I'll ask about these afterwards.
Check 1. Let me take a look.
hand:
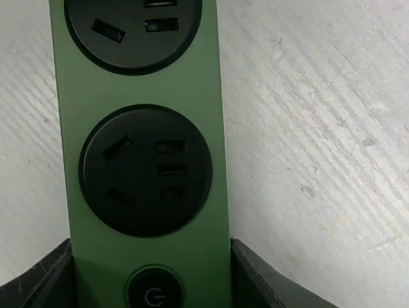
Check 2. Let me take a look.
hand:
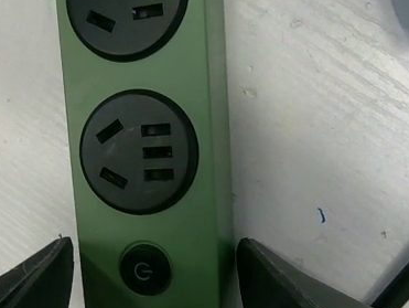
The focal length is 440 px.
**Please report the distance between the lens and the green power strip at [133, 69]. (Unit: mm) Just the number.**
123

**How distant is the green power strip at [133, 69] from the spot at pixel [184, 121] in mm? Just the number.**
21

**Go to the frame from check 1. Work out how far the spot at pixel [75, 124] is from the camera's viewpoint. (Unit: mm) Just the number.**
116

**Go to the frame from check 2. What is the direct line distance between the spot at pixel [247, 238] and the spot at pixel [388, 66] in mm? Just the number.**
68

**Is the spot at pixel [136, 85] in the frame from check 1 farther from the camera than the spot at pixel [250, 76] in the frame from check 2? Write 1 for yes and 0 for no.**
0

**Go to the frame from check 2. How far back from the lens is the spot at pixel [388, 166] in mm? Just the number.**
139

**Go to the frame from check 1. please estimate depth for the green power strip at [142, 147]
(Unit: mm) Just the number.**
115

